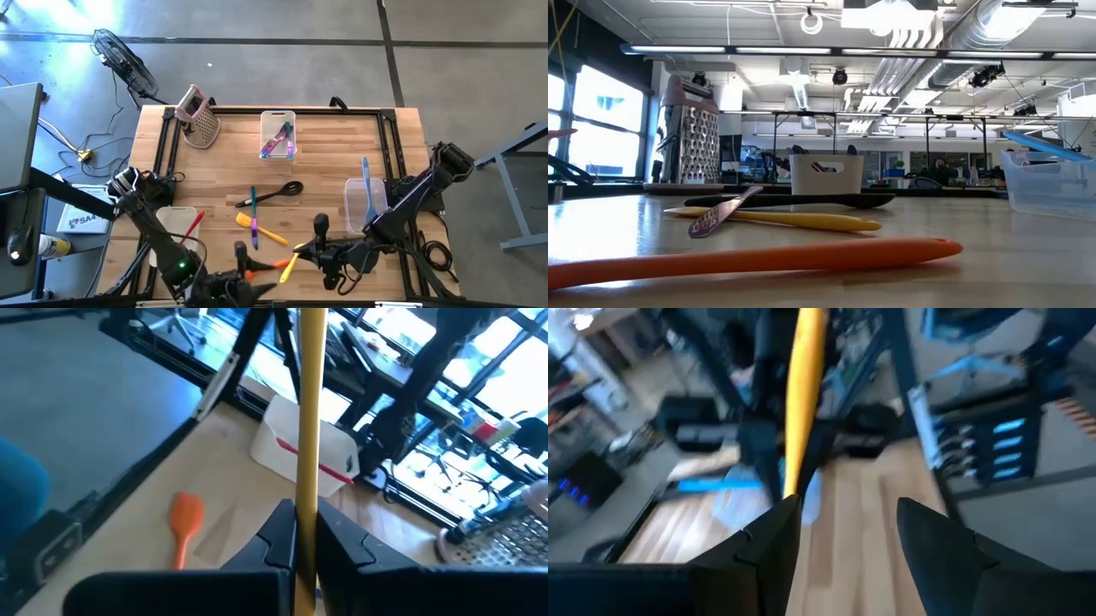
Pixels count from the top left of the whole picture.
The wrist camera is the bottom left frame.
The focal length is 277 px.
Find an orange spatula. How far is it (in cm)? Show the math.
Location: (185, 521)
Opposite edges: (170, 529), (197, 532)
Span in pixels = sqrt((197 - 170)^2 + (532 - 529)^2) = 27 px
Physical span: about 3.3 cm
Depth = focal length * physical span / span in pixels = 277 * 3.3 / 27 = 33.9 cm
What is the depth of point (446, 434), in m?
3.129
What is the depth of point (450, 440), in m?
3.120
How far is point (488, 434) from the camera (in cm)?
209.6
